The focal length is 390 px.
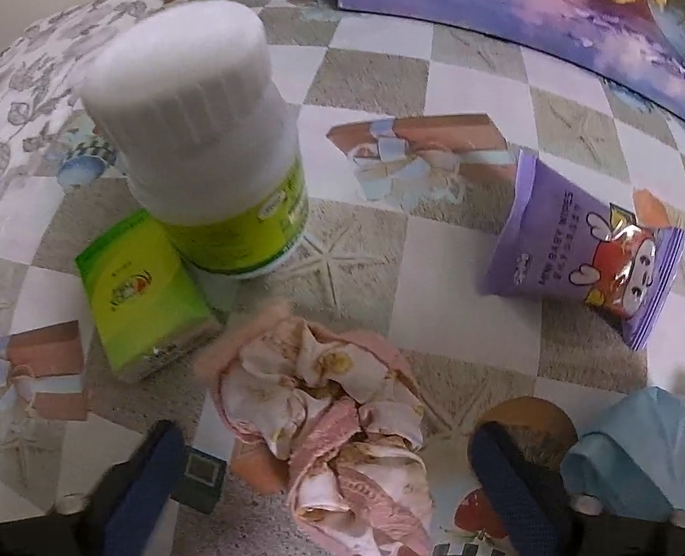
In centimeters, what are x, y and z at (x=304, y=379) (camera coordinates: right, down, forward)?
(-1.2, 3.2, 12.1)

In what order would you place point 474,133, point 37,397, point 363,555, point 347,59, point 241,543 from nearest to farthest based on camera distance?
point 363,555 → point 241,543 → point 37,397 → point 474,133 → point 347,59

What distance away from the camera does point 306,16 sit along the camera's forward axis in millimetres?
242

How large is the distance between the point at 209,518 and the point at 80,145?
233mm

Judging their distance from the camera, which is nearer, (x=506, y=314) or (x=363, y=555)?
(x=363, y=555)

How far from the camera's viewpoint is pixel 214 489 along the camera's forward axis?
5.05 inches

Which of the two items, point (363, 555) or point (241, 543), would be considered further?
point (241, 543)

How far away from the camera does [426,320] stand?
15.3 centimetres

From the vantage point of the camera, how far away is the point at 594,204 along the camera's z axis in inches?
5.04

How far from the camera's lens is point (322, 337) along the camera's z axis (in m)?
0.131

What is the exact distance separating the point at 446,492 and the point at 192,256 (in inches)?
5.20

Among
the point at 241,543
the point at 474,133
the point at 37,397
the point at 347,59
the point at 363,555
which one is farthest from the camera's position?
the point at 347,59

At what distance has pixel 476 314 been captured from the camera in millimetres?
154

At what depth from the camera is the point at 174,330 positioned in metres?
0.132

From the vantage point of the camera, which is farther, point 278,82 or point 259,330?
point 278,82

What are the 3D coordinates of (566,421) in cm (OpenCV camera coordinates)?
(9.6, 5.8, 13.6)

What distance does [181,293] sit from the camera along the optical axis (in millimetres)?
138

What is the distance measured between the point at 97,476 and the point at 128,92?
0.153 m

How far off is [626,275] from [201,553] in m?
0.204

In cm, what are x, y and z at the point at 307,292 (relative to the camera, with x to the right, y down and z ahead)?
(-1.4, 0.6, 15.9)

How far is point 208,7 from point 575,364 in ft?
0.616

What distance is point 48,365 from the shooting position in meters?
0.147

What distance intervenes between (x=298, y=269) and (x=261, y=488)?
9.1 cm
